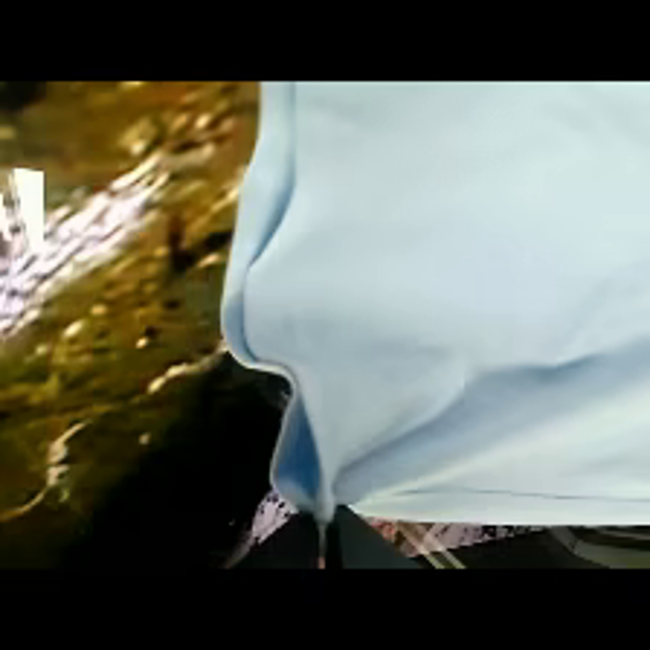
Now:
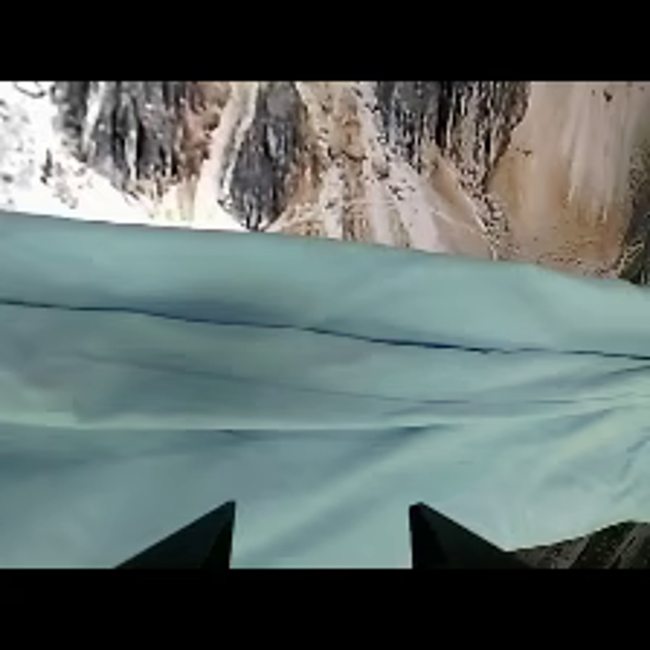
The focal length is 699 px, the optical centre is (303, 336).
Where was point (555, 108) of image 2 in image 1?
out of view
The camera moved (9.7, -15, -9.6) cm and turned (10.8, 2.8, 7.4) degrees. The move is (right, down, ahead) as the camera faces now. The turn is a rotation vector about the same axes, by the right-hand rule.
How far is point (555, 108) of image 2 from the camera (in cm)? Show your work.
In image 1: out of view, so can't triangulate
Depth by eye ≈ 33.5 cm
